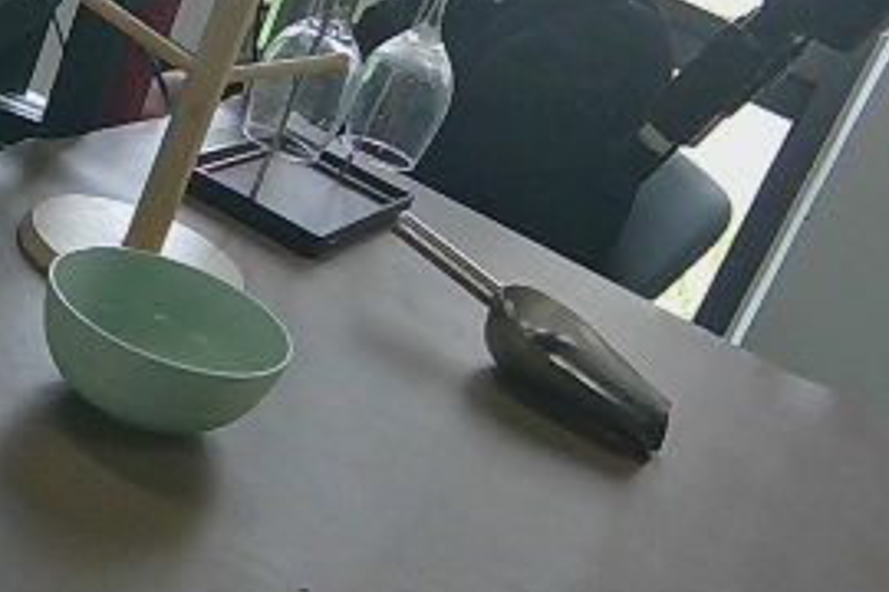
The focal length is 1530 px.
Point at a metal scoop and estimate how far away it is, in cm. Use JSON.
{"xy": [544, 343], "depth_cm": 102.6}
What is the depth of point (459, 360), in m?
1.04
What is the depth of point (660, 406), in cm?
102.7
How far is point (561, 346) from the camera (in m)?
1.03
